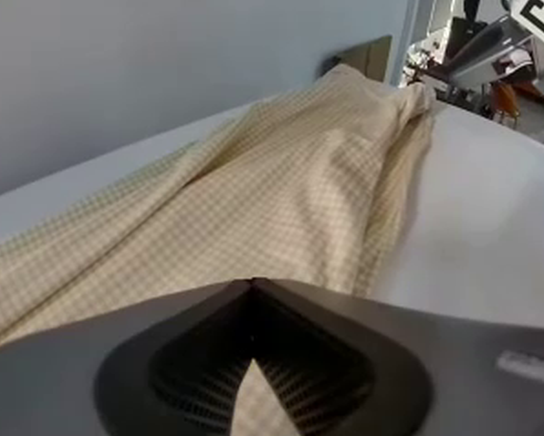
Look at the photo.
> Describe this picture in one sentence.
A beige and white checked cloth lies loosely spread on a white table, seen past a dark gripper, with a pale wall behind it and some cluttered equipment in the top right.
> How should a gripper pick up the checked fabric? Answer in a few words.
Pinch a raised fold gently.
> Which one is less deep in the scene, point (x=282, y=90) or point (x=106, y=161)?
point (x=106, y=161)
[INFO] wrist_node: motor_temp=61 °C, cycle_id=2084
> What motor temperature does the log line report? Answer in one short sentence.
The log reports a motor temperature of 61 °C.
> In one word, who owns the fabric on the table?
Unknown
